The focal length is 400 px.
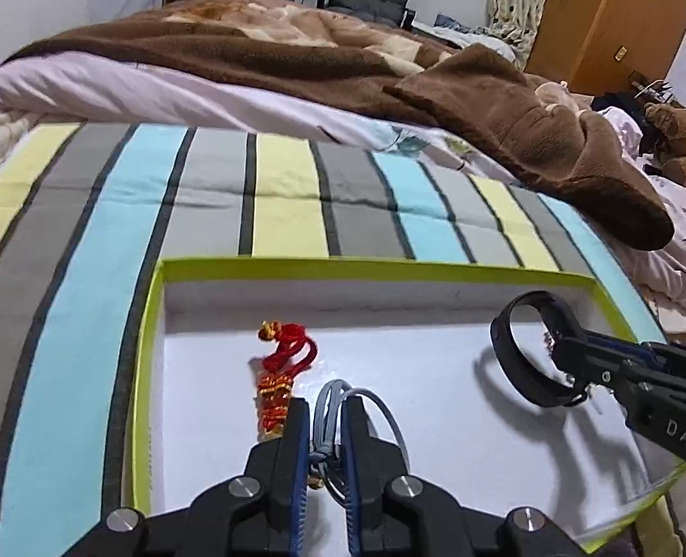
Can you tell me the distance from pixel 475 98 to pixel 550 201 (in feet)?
1.026

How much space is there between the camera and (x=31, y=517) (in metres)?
0.090

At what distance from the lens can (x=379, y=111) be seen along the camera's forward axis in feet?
1.813

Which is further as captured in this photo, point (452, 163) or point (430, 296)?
point (452, 163)

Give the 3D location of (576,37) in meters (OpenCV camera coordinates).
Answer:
(1.206, -1.261, 1.500)

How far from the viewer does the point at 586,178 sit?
48.1 centimetres

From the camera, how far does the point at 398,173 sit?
0.323 m

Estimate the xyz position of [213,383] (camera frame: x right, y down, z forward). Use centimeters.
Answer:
(-5.4, 4.3, 15.4)

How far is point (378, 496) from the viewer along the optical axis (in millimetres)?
71

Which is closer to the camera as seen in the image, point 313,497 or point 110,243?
point 313,497

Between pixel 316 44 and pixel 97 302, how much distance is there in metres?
0.686

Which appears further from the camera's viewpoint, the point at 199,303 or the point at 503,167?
the point at 503,167

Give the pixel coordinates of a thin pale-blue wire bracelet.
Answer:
(381, 412)

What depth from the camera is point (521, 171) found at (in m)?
0.520

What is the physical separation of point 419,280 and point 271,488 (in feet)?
0.483

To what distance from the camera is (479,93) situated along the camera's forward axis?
0.632 m

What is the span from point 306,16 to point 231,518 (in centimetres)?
120.5

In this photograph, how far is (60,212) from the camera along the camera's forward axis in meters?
0.198
